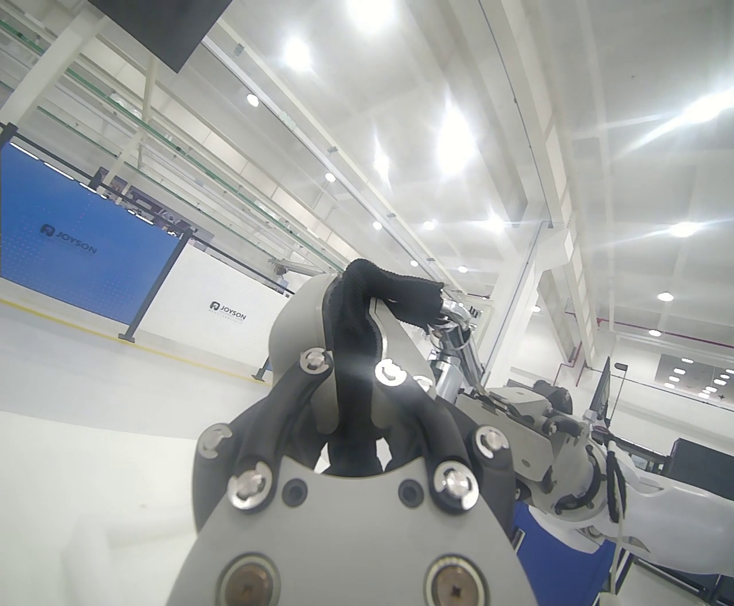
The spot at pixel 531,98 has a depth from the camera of two hundred forty centimetres.
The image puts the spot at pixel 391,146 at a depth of three hundred ninety centimetres.
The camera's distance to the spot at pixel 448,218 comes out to four hundred fifty-nine centimetres.
